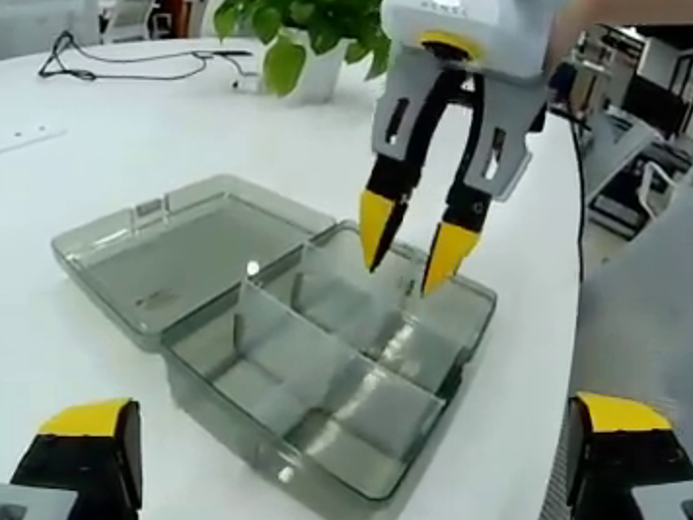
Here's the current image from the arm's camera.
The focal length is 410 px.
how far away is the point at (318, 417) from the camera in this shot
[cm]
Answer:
20.1 centimetres.
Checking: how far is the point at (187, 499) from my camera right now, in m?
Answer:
0.147 metres.
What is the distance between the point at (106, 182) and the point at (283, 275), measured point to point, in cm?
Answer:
22.3 centimetres.
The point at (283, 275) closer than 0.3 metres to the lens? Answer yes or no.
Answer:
Yes.
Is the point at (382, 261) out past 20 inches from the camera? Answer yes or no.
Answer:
No.
